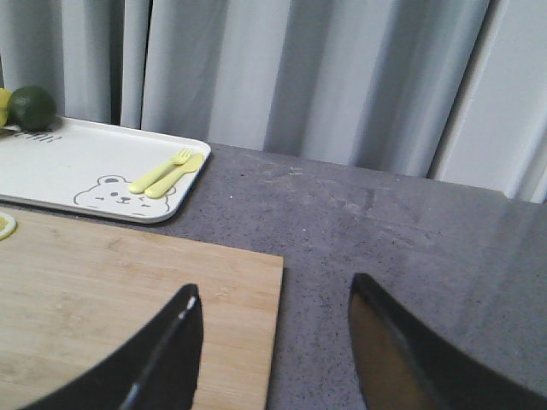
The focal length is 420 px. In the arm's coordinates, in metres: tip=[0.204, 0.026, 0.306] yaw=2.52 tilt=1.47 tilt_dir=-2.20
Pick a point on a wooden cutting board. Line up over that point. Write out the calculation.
Wooden cutting board: pixel (84, 284)
Where the gripper would land: below the image
Offset right in the image ≈ -0.151 m
Offset up in the image ≈ 0.208 m
Image right, in the arm's axes = (cos(yaw), sin(yaw)) = (cos(2.52), sin(2.52)) = (-0.813, 0.582)
Image up, in the arm's axes = (-sin(yaw), cos(yaw)) = (-0.582, -0.813)
Move = offset right × image right + offset up × image up = -0.151 × (-0.813, 0.582) + 0.208 × (-0.582, -0.813) = (0.002, -0.257) m
Target = tip + move = (0.204, 0.026) + (0.002, -0.257) = (0.206, -0.231) m
Length of the move = √(0.002² + (-0.257)²) = 0.257 m
Lined up already (within 0.02 m)? 0.257 ≥ 0.02, so no
